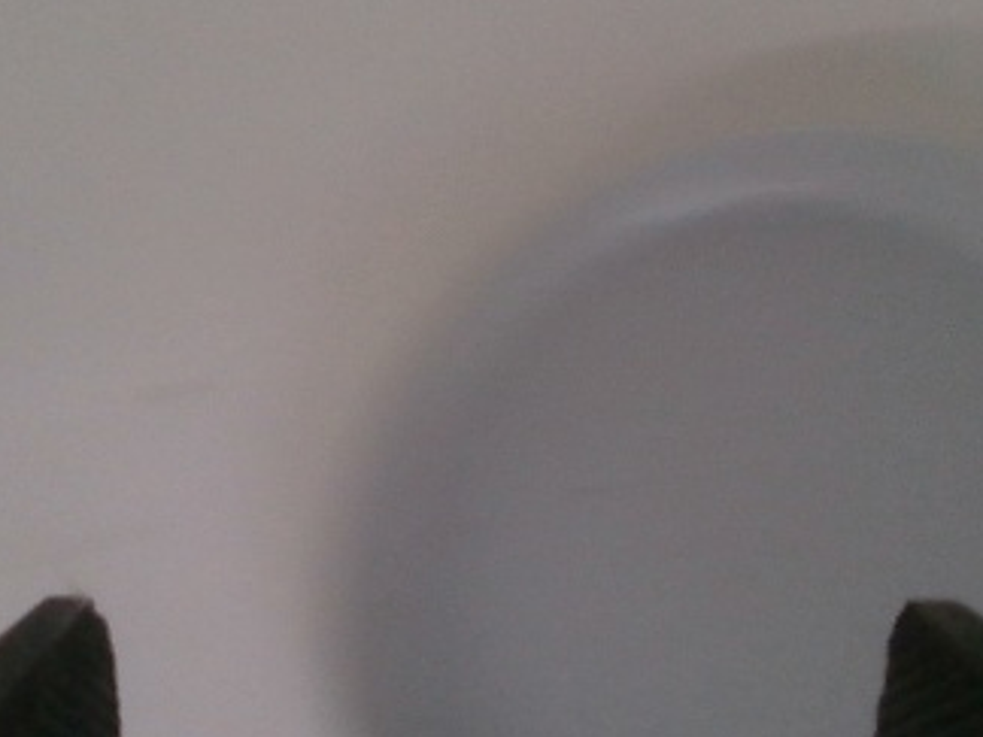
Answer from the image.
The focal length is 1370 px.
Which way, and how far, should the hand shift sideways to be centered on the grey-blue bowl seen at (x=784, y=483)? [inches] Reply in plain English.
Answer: Measured sideways from the fingers, the position of the grey-blue bowl seen at (x=784, y=483) is 2.8 inches right.
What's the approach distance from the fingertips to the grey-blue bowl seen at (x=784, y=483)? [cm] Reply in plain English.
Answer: Along the tool axis, the grey-blue bowl seen at (x=784, y=483) sits beyond the tool tip by 16.8 centimeters.
